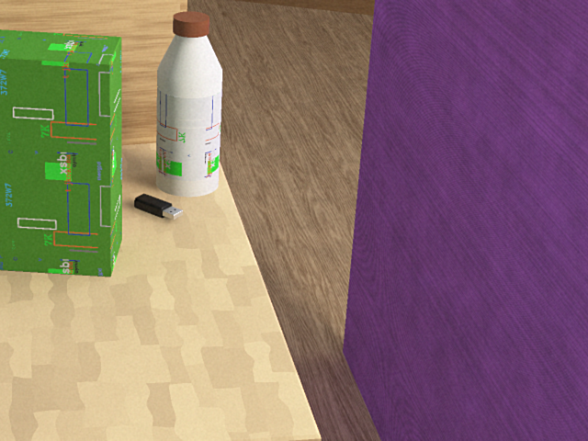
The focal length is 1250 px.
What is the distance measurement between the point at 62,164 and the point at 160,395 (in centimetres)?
19.6

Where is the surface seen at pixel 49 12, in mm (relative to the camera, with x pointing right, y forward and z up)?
(-213, 1080, 181)

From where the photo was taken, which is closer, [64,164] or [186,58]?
[64,164]

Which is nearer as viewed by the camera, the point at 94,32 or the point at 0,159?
the point at 0,159

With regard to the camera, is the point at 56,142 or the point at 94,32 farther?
the point at 94,32

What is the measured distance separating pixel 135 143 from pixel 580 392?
481 millimetres

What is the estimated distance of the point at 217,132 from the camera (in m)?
1.060

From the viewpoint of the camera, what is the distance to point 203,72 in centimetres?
102.5

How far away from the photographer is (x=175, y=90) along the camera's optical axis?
1027 mm

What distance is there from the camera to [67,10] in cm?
108.5

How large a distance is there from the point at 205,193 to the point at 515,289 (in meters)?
0.418

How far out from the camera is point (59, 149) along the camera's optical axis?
88.9 cm

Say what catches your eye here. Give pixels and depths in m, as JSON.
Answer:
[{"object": "USB stick", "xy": [156, 207], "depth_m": 1.027}, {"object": "bottle", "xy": [188, 110], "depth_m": 1.033}, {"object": "box", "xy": [48, 151], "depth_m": 0.890}]

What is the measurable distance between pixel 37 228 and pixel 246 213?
5.323 feet

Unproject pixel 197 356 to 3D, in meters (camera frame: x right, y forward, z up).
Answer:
(-0.065, 0.847, -0.092)

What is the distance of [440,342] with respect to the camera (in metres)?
1.587

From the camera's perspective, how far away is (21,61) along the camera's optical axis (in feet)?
2.822

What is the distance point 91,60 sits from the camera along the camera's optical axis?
86.4 centimetres
